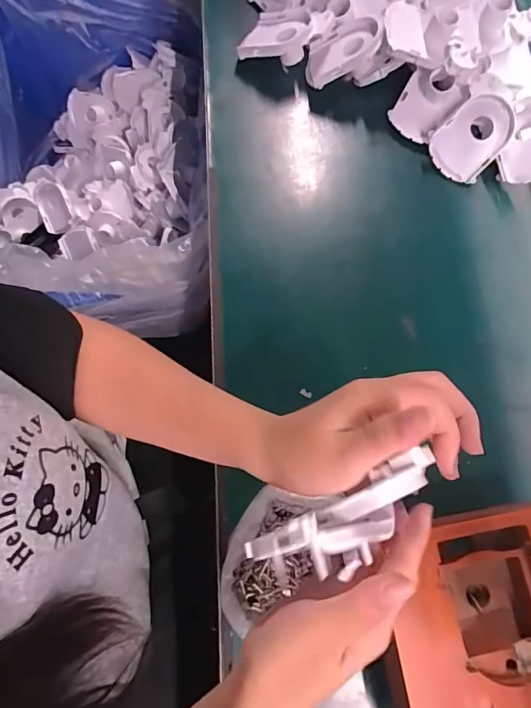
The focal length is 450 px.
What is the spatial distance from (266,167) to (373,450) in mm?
347

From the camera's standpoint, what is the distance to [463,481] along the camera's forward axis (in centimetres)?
38.7

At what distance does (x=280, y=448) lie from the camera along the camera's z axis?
10.38 inches

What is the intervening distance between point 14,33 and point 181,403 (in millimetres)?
760

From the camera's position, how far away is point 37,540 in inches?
10.25

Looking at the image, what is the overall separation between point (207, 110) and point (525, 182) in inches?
13.61

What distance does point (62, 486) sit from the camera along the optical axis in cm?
27.8

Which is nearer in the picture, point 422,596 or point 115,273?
point 422,596

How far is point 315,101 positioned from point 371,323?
0.885 feet

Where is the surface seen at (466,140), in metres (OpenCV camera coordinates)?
(0.208, -0.222, 0.458)

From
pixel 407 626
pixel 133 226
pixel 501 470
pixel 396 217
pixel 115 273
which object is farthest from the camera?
pixel 133 226

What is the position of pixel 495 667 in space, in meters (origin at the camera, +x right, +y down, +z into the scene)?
(0.153, 0.208, 0.303)

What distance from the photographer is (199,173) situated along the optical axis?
69.5 centimetres

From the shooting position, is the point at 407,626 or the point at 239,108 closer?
the point at 407,626

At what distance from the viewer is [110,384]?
12.78 inches

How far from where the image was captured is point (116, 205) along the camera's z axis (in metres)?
0.710

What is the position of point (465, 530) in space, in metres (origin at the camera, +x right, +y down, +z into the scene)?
(0.140, 0.123, 0.315)

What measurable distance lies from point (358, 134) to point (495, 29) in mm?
172

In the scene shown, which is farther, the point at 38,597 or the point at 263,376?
the point at 263,376

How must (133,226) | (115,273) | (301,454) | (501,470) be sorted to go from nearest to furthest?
(301,454) → (501,470) → (115,273) → (133,226)

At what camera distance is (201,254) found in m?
0.519

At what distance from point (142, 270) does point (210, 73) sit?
235mm

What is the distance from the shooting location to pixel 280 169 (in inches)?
18.50
